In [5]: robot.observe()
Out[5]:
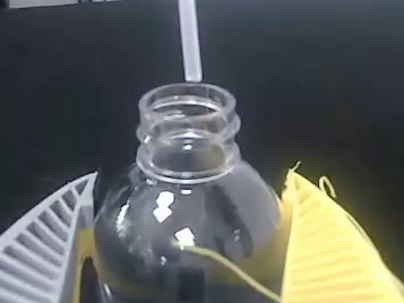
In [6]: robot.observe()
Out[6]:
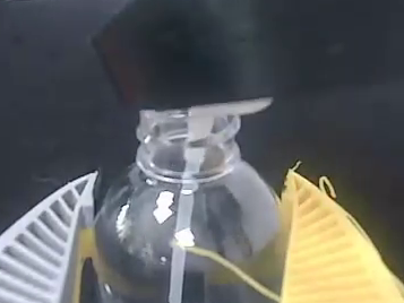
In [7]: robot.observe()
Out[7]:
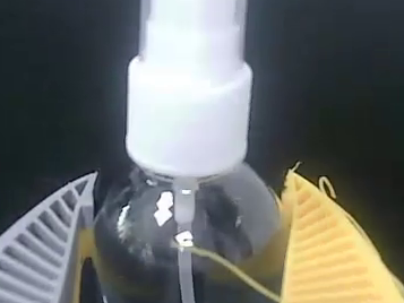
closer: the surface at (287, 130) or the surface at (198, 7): the surface at (198, 7)
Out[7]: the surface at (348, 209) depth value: 322 millimeters
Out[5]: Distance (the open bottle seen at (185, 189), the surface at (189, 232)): 9 millimeters
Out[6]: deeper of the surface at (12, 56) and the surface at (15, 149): the surface at (12, 56)
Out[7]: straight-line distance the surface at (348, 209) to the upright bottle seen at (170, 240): 238 millimeters
